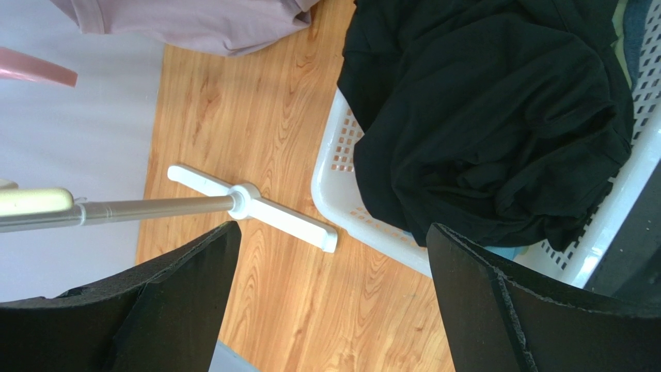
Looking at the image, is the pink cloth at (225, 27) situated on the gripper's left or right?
left

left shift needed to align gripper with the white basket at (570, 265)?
no

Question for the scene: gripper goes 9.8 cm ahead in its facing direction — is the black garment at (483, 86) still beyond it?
yes

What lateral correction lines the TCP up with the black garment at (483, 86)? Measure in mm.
right: 109 mm

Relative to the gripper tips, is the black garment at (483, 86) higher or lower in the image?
higher

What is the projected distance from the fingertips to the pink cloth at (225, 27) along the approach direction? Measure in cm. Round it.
36 cm

